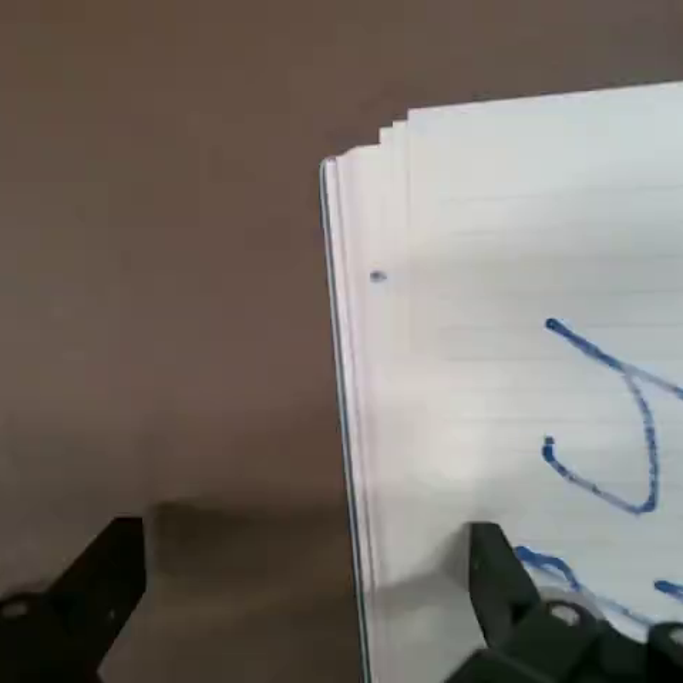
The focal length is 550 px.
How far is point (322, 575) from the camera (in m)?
0.151
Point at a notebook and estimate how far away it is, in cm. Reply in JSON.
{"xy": [561, 266], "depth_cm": 13.6}
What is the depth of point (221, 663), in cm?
15.5
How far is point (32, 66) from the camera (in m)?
0.152
